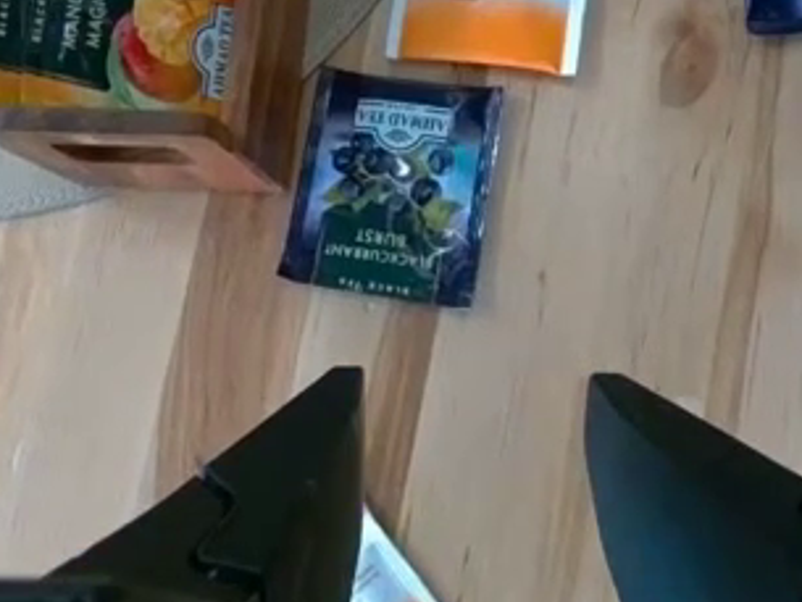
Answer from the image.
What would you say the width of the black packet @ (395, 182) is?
6.4 cm
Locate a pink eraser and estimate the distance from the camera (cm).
I can't see the pink eraser here.
